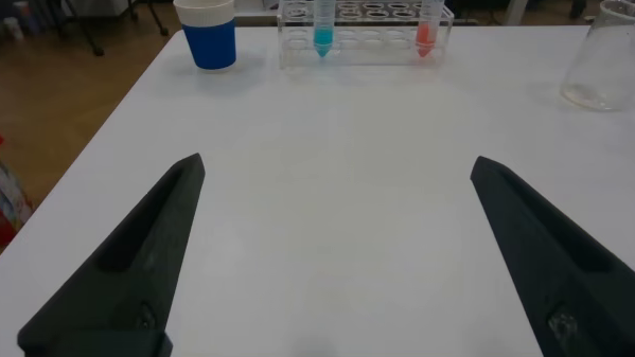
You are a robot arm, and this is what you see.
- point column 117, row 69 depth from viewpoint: 2080 millimetres.
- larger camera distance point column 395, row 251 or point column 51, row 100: Point column 51, row 100.
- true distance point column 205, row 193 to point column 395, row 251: 175 millimetres.
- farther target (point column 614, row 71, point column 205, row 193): Point column 614, row 71.
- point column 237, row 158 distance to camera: 348 millimetres.
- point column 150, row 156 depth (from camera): 349 millimetres.
